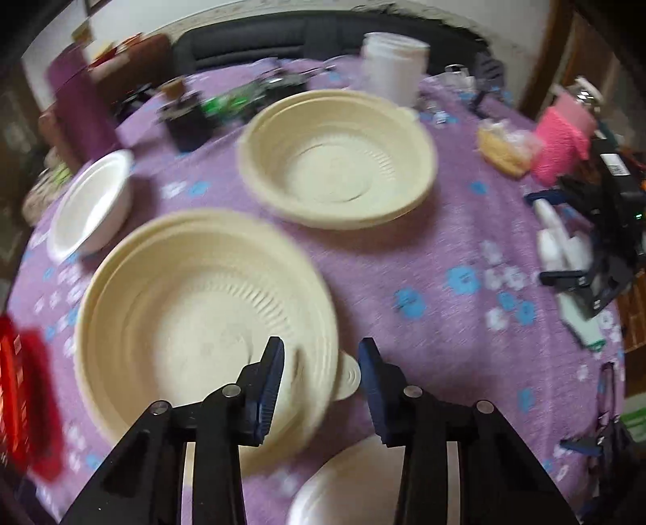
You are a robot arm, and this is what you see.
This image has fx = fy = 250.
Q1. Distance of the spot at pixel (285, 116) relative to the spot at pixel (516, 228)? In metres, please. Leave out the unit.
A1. 0.243

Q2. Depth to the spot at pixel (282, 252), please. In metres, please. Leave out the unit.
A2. 0.131

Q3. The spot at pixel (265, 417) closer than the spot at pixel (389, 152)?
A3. Yes

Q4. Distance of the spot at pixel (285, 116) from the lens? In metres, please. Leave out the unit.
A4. 0.178

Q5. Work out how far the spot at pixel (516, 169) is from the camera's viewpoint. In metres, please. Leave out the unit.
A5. 0.213

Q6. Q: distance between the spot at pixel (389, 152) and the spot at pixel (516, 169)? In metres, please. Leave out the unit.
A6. 0.187

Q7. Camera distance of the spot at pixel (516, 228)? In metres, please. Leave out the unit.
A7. 0.186

